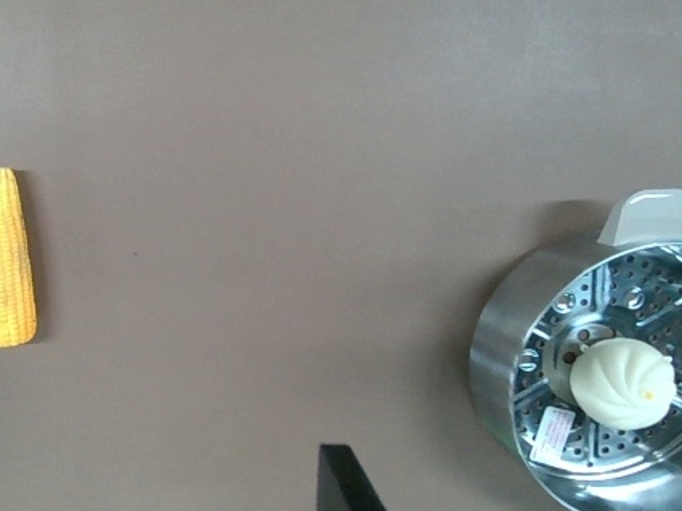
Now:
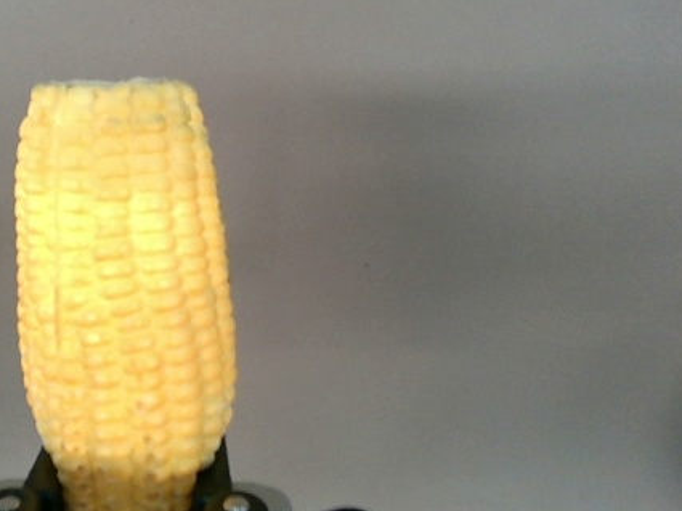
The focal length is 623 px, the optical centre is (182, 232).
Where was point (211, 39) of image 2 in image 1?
[0, 89]
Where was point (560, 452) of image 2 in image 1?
[326, 418]
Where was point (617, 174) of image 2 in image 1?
[311, 175]
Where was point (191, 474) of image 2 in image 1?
moved
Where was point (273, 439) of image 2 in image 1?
[81, 410]
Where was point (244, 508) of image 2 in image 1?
on the gripper
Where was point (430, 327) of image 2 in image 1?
[193, 304]
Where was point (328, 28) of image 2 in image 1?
[80, 78]
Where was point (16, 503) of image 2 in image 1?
on the gripper
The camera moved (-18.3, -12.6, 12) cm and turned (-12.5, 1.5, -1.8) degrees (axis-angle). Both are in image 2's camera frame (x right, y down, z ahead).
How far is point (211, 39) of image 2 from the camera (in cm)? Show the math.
In image 1: (0, 89)
Lens distortion: small
Corrected for the turn = (0, 89) rotated by (12.5, -1.5, 1.8) degrees = (-26, -73)
Shift in x = -26 - 211 = -237 px
Pixels from centre = -26 - 182 = -208 px
Depth = (focal length · move right - pixels from centre · move ahead) / shift = (623 · (-18.3) - (-208) · 12) / (-237) = (-11400.9 - (-2496)) / (-237) = -8904.9 / (-237) = 37.6 cm
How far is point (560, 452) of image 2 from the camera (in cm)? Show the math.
In image 1: (326, 418)
Lens distortion: small
Corrected for the turn = (326, 418) rotated by (12.5, -1.5, 1.8) degrees = (300, 280)
Shift in x = 300 - 560 = -260 px
Pixels from centre = 300 - 182 = 118 px
Depth = (focal length · move right - pixels from centre · move ahead) / shift = (623 · (-18.3) - 118 · 12) / (-260) = (-11400.9 - 1416) / (-260) = -12816.9 / (-260) = 49.3 cm
